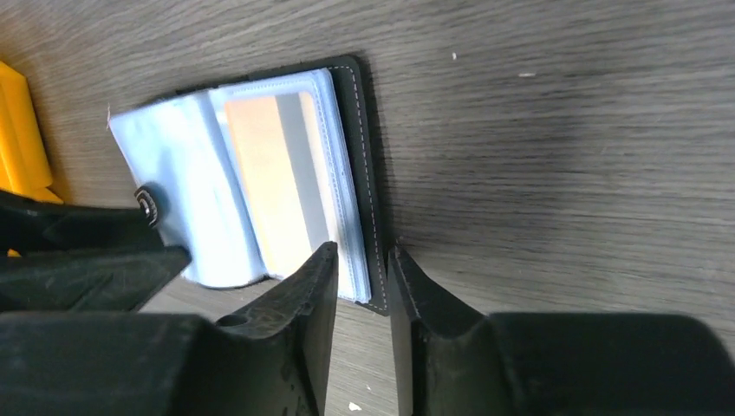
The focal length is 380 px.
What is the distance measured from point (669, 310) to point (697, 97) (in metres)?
0.06

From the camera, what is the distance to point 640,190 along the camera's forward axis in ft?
0.33

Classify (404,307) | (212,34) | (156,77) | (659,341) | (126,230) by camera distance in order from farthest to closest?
(126,230) > (156,77) > (212,34) > (404,307) > (659,341)

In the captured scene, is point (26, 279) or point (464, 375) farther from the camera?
point (26, 279)

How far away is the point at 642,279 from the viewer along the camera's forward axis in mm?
109

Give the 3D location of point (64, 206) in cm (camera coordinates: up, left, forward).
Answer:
(0.2, 17.7, 21.5)

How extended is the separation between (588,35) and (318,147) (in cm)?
9.0

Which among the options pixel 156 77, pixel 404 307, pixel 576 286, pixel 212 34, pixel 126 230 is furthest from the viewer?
pixel 126 230

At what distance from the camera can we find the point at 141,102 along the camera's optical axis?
0.21 m

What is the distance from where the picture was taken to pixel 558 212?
11.5cm

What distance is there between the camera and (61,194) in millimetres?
349

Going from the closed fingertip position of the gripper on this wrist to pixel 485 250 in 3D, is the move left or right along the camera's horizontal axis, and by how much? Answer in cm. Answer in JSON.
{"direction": "right", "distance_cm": 4.4}

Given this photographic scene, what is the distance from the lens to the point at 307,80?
13.1cm

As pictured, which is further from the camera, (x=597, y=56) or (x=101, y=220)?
(x=101, y=220)

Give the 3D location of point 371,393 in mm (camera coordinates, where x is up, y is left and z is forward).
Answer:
(-103, -1, 209)

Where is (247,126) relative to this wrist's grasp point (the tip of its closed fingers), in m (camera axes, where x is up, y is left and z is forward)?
(0.051, 0.047, 0.005)

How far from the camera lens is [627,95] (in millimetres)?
94

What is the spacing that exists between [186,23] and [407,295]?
0.524ft

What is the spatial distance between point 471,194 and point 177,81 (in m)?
0.16

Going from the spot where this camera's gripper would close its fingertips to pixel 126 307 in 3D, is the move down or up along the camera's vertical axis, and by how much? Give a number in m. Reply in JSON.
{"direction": "down", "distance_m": 0.035}

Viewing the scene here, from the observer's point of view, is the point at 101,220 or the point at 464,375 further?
the point at 101,220

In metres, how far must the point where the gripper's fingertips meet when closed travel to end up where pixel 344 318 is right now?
0.06

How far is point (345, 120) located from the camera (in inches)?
5.38

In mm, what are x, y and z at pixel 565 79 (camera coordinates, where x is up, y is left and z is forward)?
(35, -52, 99)

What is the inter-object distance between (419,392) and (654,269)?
86 millimetres

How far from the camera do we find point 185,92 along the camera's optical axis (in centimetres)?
18.8
